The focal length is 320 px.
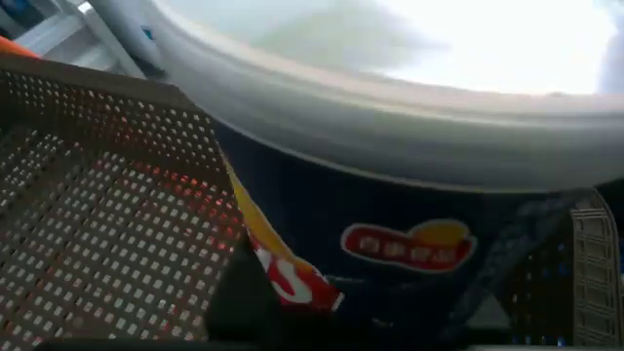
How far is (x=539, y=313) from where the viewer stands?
6.44 inches

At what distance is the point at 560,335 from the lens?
0.14 meters

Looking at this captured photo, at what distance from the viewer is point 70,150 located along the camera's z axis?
0.33 metres

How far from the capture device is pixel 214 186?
0.927 ft
